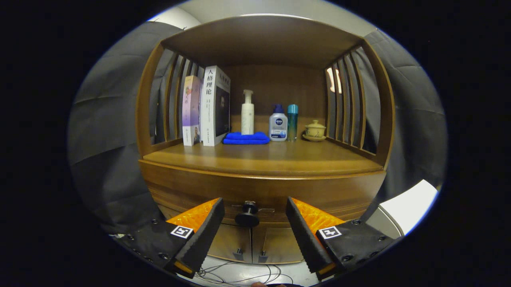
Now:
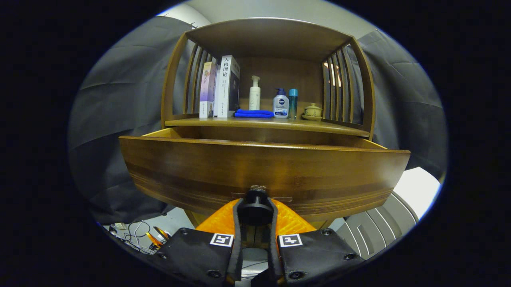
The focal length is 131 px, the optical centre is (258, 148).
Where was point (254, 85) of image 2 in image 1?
[247, 101]
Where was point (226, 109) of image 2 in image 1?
[212, 136]
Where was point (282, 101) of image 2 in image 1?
[279, 121]
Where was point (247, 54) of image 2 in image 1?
[238, 61]
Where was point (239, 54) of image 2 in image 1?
[229, 61]
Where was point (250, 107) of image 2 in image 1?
[243, 129]
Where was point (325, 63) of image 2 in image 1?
[329, 70]
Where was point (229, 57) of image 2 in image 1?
[213, 69]
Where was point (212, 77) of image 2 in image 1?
[196, 94]
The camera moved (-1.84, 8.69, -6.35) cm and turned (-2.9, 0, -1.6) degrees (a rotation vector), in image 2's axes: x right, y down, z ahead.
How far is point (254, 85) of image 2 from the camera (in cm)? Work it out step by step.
Same point in image 1: (247, 101)
Lens distortion: too large to triangulate
Depth by eye ~ 47.5 cm
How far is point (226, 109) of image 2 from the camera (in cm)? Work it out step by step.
Same point in image 1: (212, 136)
Lens distortion: too large to triangulate
Depth by eye ~ 40.1 cm
